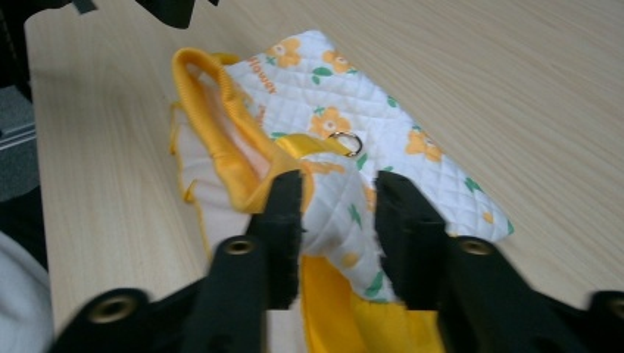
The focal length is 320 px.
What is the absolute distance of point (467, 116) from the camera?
260 millimetres

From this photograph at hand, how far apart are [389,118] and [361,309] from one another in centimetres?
12.6

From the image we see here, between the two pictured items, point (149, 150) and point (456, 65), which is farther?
point (456, 65)

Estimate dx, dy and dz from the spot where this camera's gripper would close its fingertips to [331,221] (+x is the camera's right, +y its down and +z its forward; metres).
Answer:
(0.000, 0.012, 0.019)

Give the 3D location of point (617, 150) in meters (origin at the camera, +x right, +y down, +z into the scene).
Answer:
(0.227, -0.019, 0.237)

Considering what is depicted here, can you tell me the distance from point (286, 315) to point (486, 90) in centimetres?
24.8

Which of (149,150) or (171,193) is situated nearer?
(171,193)

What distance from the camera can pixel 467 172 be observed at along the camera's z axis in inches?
9.02

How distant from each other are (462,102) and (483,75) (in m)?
0.044

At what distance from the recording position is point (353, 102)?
9.02 inches

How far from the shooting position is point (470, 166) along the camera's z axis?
0.232m

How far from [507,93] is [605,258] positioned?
5.81 inches

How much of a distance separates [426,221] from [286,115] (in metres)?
0.180

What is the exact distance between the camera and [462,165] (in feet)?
0.763

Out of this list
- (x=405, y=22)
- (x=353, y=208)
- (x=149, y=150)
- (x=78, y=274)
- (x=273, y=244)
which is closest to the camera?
(x=273, y=244)

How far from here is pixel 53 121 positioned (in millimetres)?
270

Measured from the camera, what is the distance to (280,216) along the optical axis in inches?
2.84

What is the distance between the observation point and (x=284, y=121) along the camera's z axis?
0.772ft

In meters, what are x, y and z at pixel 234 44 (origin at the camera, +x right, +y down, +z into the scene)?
(-0.079, -0.135, 0.327)

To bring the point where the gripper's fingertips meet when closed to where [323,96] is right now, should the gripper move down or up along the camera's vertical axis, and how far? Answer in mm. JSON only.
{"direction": "up", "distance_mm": 65}

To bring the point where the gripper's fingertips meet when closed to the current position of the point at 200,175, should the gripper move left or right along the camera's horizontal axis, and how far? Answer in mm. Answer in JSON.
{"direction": "left", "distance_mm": 84}

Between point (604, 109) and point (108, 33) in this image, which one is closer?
point (604, 109)

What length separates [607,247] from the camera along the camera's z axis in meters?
0.195

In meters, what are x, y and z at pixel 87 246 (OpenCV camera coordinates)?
(-0.144, 0.045, 0.204)

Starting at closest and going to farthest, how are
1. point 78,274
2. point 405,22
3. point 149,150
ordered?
point 78,274 → point 149,150 → point 405,22

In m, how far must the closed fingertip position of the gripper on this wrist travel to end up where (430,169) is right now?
0.105

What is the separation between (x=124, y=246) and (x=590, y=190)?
1.029ft
